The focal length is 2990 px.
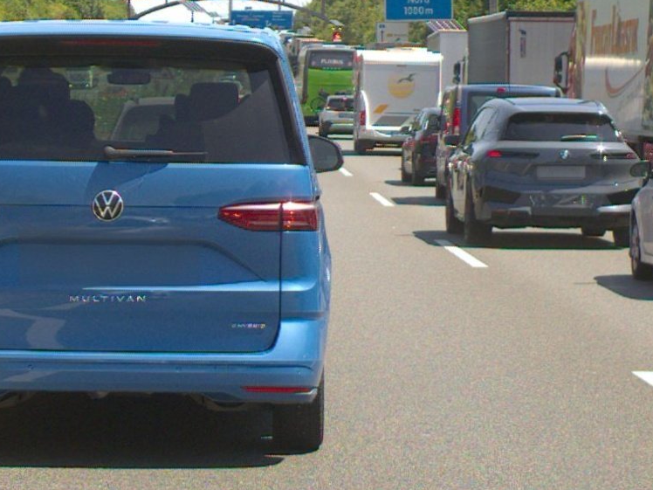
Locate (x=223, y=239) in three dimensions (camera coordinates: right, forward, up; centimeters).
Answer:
(-43, 1235, 2)

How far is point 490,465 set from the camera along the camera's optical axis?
1299cm

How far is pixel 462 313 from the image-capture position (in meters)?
22.3

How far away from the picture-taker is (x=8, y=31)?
12781 mm

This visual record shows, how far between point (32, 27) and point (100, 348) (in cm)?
159

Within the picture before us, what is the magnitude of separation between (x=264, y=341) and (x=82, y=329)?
0.75 metres

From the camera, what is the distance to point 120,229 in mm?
12313

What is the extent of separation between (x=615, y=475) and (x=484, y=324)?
8951mm

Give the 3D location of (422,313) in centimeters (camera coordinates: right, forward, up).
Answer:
(72, 2233, -50)

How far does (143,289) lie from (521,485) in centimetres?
174

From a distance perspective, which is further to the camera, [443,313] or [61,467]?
[443,313]

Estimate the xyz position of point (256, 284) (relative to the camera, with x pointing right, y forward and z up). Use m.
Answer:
(-0.29, 12.40, -0.16)

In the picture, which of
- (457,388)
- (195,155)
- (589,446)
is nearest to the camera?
(195,155)

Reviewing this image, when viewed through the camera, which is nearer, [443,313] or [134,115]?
[134,115]

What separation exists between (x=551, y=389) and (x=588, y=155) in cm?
1696

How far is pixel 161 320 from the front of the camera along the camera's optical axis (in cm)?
1237

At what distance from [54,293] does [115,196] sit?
0.47 metres

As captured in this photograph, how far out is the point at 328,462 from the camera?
12.9 m

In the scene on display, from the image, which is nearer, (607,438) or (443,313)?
(607,438)

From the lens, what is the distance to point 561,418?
49.4 ft

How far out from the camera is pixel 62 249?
12233mm

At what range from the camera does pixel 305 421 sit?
41.3 ft

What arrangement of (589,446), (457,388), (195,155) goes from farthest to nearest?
(457,388) → (589,446) → (195,155)
